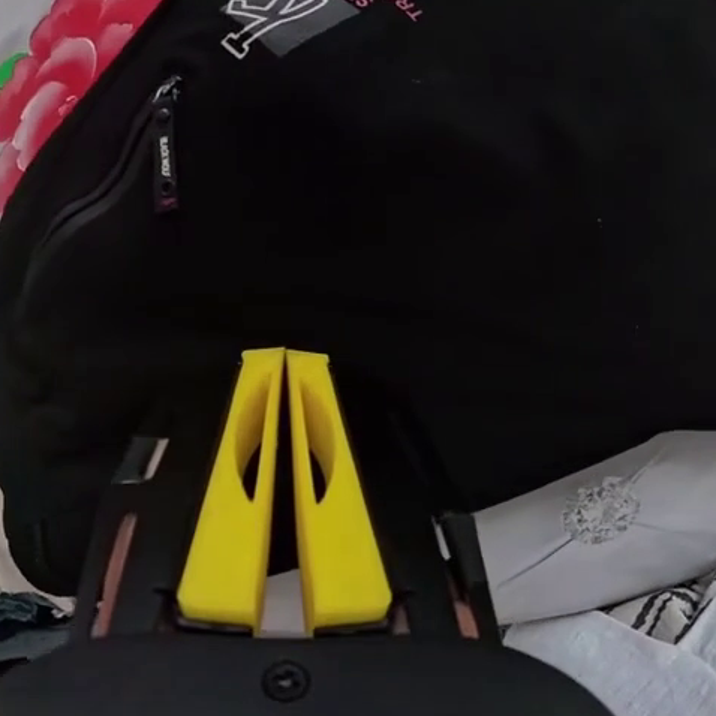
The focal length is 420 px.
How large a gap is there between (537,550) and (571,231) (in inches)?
6.08

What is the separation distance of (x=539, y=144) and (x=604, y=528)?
0.601 ft

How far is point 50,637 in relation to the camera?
484 millimetres

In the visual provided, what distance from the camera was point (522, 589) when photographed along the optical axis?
0.20 meters

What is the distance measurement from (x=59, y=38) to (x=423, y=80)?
0.915 ft

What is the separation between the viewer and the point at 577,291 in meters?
0.17

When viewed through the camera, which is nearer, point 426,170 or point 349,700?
point 349,700

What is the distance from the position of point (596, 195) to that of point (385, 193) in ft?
0.30

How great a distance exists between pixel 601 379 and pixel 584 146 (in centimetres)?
9.8

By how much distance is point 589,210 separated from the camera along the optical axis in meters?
0.16

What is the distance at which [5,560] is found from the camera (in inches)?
11.55

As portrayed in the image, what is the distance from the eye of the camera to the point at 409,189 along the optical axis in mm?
162

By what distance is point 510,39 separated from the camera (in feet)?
0.48

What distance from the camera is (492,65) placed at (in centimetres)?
14.9

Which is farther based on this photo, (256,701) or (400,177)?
(400,177)

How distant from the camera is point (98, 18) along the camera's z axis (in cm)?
19.5

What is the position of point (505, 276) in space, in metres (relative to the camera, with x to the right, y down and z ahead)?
(0.061, -0.033, 0.167)

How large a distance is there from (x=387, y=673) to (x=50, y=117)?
347 mm

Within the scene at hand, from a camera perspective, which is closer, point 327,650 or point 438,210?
point 327,650

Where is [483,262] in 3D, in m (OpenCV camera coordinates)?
(0.052, -0.038, 0.167)

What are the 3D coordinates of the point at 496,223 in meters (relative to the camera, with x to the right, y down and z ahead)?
(0.058, -0.054, 0.164)
